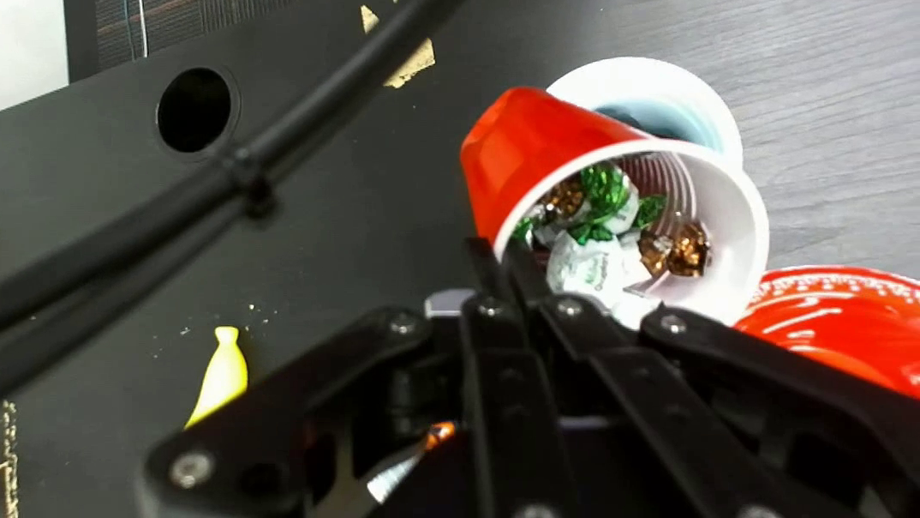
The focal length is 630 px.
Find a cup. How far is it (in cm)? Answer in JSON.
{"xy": [640, 90], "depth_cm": 30.1}
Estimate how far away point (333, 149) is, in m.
0.47
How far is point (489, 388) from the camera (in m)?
0.10
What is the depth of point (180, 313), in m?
0.50
